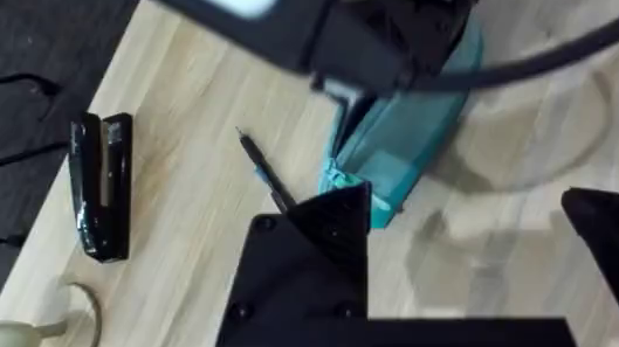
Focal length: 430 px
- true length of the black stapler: 16.7 centimetres
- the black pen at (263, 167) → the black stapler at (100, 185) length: 20.5 centimetres
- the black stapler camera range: 49.9 centimetres
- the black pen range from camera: 46.3 centimetres
